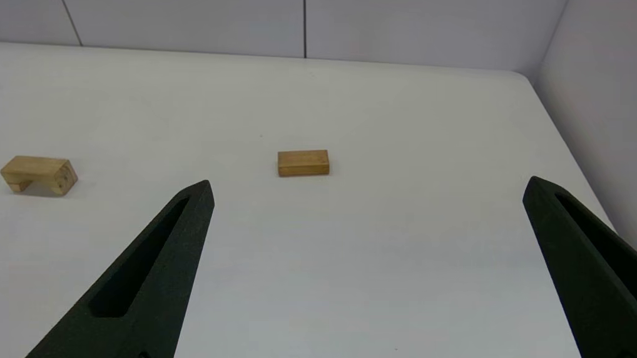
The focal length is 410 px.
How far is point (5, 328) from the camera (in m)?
0.32
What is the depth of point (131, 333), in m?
0.07
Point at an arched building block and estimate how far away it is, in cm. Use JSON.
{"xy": [39, 174], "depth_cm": 40.7}
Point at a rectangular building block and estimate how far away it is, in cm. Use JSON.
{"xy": [303, 164], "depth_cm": 44.9}
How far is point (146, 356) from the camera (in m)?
0.08
